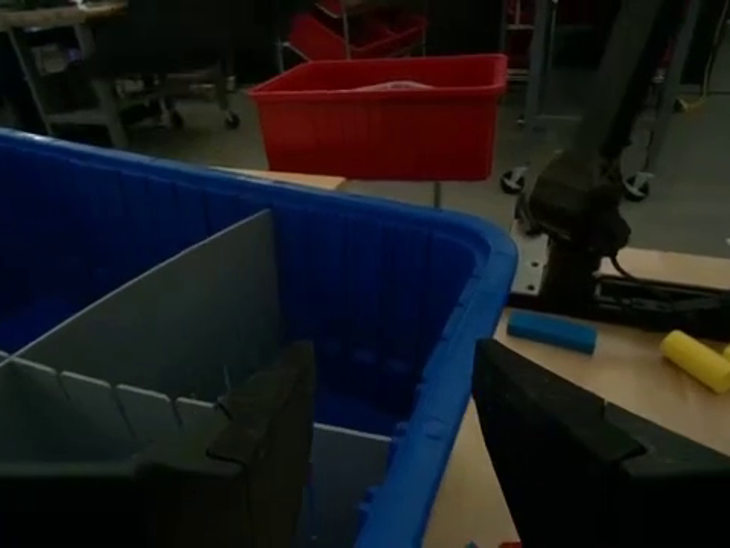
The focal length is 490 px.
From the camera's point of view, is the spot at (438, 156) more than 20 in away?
Yes.

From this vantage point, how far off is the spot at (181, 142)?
Depth: 3.715 m.

